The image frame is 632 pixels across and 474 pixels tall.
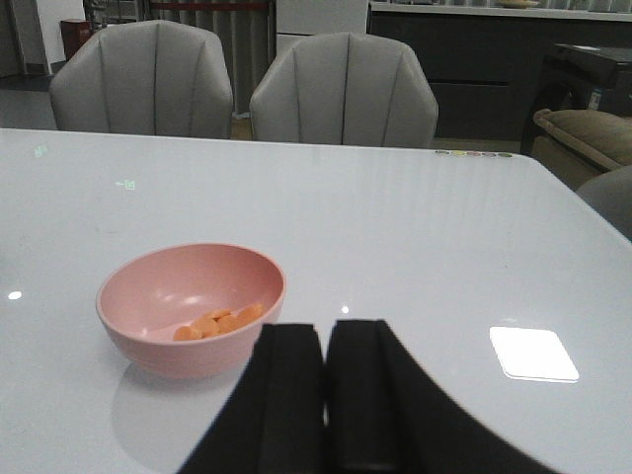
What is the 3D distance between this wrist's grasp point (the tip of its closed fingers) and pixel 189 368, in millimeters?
226

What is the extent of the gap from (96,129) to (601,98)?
1.529 m

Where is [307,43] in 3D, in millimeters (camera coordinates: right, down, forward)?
(-14, -477, 1283)

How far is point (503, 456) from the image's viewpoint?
6.8cm

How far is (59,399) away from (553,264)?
0.482 m

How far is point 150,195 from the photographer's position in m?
0.663

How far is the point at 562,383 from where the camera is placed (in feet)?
1.198

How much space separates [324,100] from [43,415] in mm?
1089

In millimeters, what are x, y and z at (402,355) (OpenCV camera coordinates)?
(18, 25, 96)

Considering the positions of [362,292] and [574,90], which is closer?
[362,292]

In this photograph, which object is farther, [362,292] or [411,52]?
[411,52]

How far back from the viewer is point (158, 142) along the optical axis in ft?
2.904

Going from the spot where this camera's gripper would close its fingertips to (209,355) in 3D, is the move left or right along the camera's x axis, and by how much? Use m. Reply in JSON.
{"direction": "left", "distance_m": 0.069}

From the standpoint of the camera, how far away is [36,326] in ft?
1.320

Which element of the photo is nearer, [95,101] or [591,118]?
[95,101]

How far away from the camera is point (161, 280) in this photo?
399 millimetres

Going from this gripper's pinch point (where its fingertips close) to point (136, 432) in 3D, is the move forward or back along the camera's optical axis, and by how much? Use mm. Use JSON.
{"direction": "forward", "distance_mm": 194}

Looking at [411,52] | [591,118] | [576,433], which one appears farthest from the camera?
[591,118]

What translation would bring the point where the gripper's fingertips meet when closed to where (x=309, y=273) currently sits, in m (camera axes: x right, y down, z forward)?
(-0.007, 0.016, 0.376)

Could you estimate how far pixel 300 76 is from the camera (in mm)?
1265

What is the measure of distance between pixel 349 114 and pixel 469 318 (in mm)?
945

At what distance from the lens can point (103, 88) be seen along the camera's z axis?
1310 millimetres

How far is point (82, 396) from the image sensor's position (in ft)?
1.104

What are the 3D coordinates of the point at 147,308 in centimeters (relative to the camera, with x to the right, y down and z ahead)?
(-12.1, 6.0, 35.6)

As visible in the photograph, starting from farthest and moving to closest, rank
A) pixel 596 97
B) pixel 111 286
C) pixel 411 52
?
pixel 596 97 > pixel 411 52 > pixel 111 286

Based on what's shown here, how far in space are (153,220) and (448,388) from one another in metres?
0.395

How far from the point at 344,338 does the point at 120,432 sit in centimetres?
26.8
